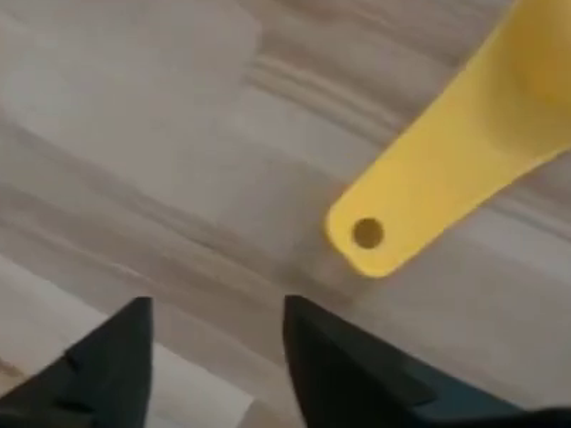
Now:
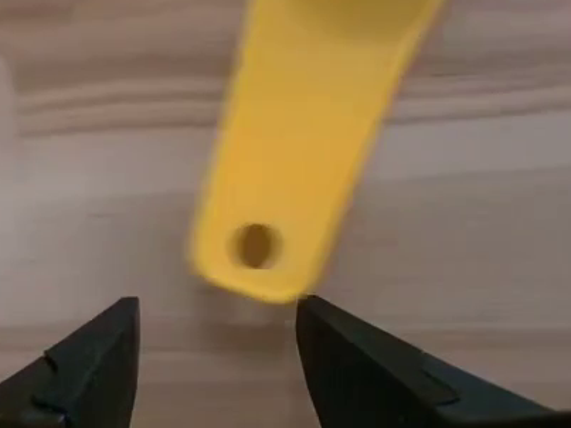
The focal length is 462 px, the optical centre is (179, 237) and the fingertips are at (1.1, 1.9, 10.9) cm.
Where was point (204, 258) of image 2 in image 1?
[330, 226]
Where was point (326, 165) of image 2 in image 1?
[439, 208]
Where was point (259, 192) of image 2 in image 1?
[389, 202]
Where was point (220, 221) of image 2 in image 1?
[352, 209]
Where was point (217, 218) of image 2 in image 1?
[349, 206]
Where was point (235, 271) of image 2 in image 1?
[348, 242]
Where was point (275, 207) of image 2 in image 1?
[393, 217]
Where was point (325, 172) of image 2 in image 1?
[435, 212]
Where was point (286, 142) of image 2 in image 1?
[423, 181]
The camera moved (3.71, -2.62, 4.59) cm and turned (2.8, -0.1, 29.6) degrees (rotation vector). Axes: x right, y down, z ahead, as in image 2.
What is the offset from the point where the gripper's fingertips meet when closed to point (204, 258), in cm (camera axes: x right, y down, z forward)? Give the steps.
In image 1: (330, 226)
Lens distortion: small
Corrected for the turn = (330, 226) rotated by (-2.8, 0.1, -29.6) degrees = (311, 174)
Shift in x = 311 - 204 = 107 px
Pixels from centre = 311 - 179 = 132 px
Depth = (focal length * move right - pixels from centre * move ahead) / shift = (462 * 3.71 - 132 * 4.59) / 107 = (1714.02 - 605.88) / 107 = 1108.14 / 107 = 10.4 cm
Right of the camera = (x - centre x) * depth / focal length = (204 - 179) * 10.4 / 462 = 0.6 cm
Down from the camera = (y - centre y) * depth / focal length = (258 - 237) * 10.4 / 462 = 0.5 cm
From the fingertips = (right, down, depth) - fingertips = (0.6, 0.5, 10.4) - (1.1, 1.9, 10.9) = (-0.5, -1.4, -0.5) cm
Would closing now pinch that exact spot? maybe
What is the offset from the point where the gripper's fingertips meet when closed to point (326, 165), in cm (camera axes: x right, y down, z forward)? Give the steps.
In image 1: (439, 208)
Lens distortion: small
Corrected for the turn = (439, 208) rotated by (-2.8, 0.1, -29.6) degrees = (396, 106)
Shift in x = 396 - 326 = 70 px
Pixels from centre = 396 - 179 = 217 px
Depth = (focal length * move right - pixels from centre * move ahead) / shift = (462 * 3.71 - 217 * 4.59) / 70 = (1714.02 - 996.03) / 70 = 717.99 / 70 = 10.3 cm
Right of the camera = (x - centre x) * depth / focal length = (326 - 179) * 10.3 / 462 = 3.3 cm
Down from the camera = (y - centre y) * depth / focal length = (165 - 237) * 10.3 / 462 = -1.6 cm
From the fingertips = (right, down, depth) - fingertips = (3.3, -1.6, 10.3) - (1.1, 1.9, 10.9) = (2.2, -3.5, -0.6) cm
Would closing now pinch that exact spot? no
